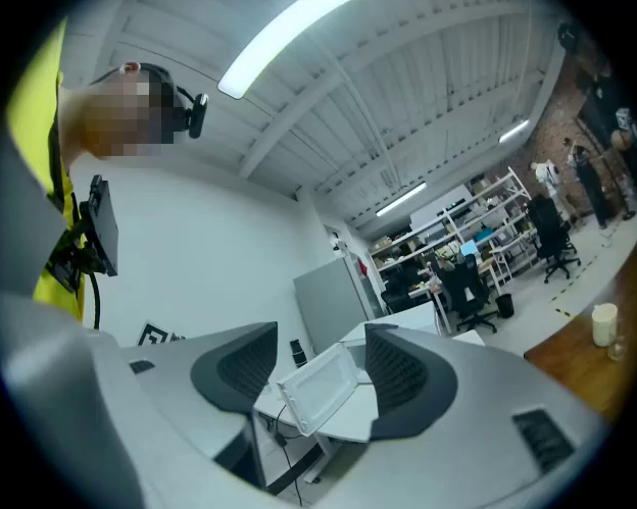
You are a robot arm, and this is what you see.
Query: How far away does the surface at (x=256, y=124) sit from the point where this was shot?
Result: 1227 mm.
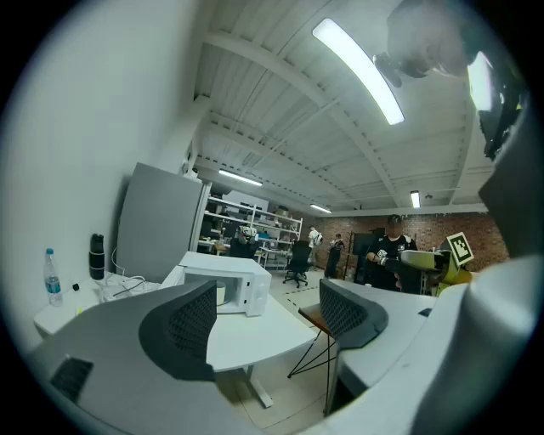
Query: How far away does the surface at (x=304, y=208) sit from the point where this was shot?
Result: 5431 mm.
